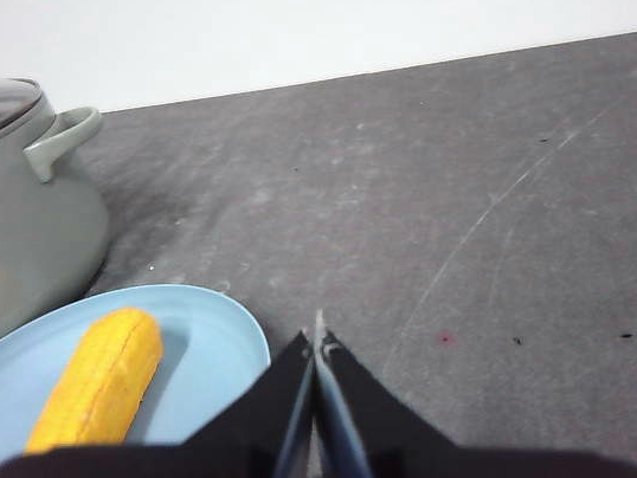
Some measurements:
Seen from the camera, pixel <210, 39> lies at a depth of 747 mm.
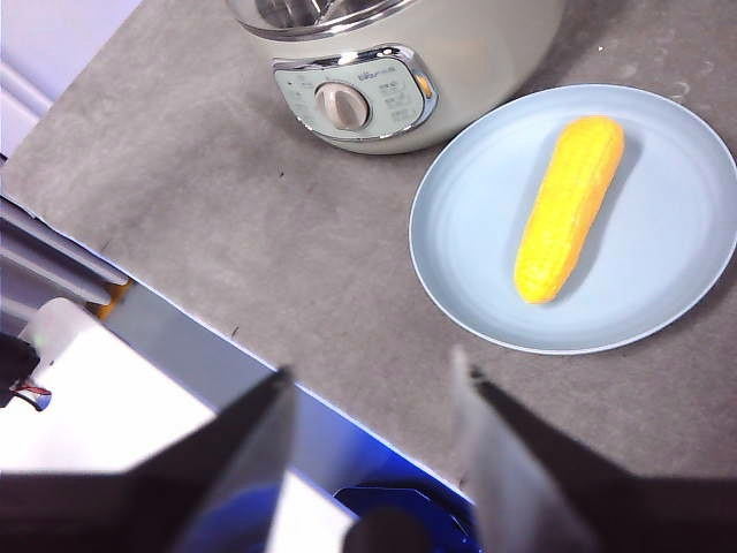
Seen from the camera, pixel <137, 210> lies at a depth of 546 mm.
